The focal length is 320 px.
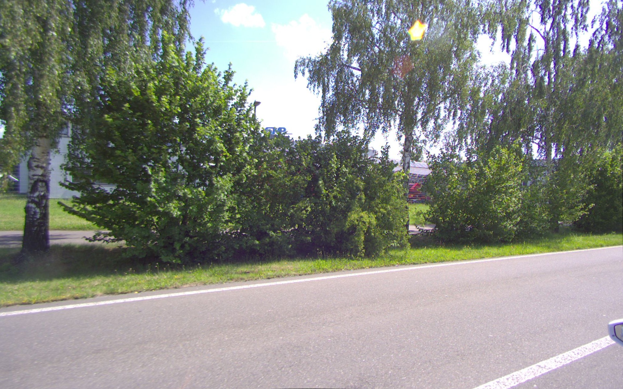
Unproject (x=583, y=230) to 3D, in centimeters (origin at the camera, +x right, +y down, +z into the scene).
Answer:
(1312, 157, 1556)

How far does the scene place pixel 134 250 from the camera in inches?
254

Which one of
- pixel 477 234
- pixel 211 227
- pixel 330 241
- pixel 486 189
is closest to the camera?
pixel 211 227

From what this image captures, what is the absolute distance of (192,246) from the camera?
24.7 feet

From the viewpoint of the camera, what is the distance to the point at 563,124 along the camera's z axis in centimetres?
1584

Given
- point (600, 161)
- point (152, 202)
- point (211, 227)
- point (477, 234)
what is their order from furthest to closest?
1. point (600, 161)
2. point (477, 234)
3. point (211, 227)
4. point (152, 202)

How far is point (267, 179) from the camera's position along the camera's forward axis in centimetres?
788

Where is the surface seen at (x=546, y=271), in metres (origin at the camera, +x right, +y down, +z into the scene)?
(4.82, 1.48, 6.60)

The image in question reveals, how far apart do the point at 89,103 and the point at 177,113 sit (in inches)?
66.1

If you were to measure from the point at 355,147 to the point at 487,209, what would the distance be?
4682mm

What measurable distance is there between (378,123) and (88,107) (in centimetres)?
844

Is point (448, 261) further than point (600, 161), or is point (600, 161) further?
point (600, 161)

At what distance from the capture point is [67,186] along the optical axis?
6898 millimetres

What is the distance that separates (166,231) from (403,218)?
5.59 meters

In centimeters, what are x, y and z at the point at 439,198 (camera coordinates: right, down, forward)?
(431, 7, 1094)

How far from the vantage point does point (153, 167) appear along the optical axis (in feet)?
21.3

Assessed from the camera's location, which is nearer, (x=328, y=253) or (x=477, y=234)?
(x=328, y=253)

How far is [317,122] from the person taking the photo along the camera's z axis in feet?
34.0

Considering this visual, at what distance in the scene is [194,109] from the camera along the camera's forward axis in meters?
6.58

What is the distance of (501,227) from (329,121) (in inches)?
261

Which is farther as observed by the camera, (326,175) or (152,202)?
(326,175)

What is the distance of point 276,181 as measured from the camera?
7.51 m

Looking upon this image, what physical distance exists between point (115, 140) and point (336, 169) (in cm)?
529
